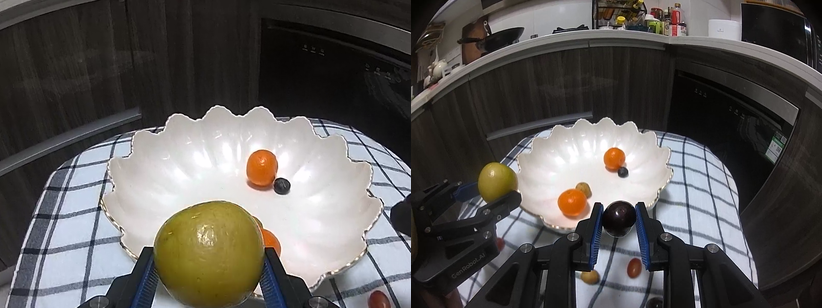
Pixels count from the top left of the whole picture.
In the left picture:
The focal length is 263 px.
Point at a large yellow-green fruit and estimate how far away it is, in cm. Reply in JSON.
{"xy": [209, 254], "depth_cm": 9.2}
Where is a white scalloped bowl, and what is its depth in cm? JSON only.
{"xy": [169, 160], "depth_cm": 33.7}
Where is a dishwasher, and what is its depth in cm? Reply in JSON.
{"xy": [361, 84], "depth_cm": 52.2}
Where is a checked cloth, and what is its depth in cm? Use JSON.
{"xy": [74, 238], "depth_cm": 27.3}
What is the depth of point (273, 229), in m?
0.277
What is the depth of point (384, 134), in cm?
52.9
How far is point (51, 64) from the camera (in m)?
0.479
